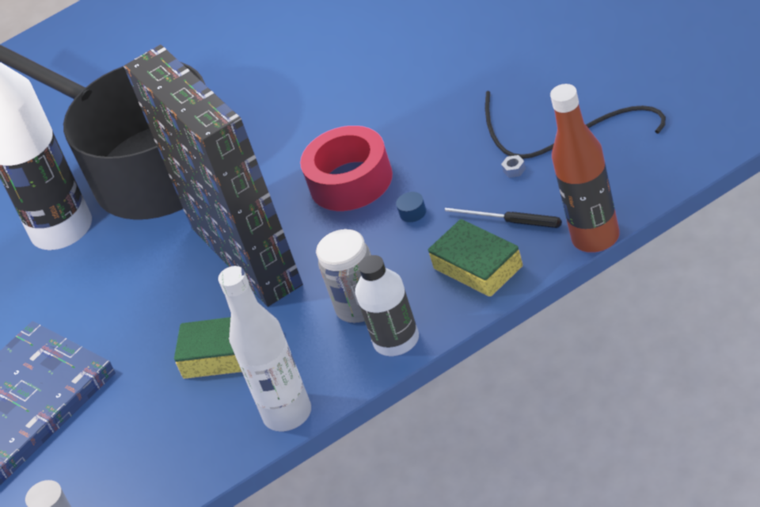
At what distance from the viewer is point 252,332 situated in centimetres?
221.5

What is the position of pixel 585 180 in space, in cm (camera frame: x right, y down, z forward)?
(24.2, -8.6, 232.7)

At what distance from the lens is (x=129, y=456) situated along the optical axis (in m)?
2.348

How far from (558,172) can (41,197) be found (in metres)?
0.702

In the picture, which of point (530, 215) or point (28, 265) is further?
point (28, 265)

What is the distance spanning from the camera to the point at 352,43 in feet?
9.258

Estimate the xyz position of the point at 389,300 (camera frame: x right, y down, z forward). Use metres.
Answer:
(0.012, 0.055, 2.303)

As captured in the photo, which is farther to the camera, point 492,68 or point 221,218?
point 492,68

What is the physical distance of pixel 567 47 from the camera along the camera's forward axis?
2.702 metres

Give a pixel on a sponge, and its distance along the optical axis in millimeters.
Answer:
(205, 348), 2393 millimeters

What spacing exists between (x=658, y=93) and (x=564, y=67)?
0.148 m

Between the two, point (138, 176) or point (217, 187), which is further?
point (138, 176)

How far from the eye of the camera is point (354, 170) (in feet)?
8.359

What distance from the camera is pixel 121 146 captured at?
9.097 feet

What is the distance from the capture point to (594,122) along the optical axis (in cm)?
257.0

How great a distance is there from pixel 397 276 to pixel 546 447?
3.886 feet

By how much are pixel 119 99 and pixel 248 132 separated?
187 mm

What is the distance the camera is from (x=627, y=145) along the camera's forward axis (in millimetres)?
2531
